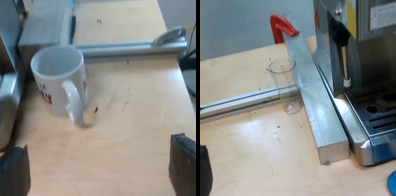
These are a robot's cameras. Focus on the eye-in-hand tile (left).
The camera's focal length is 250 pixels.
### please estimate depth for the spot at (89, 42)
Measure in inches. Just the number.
22.6

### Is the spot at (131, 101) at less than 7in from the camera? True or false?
False.

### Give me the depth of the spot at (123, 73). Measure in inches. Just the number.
19.4

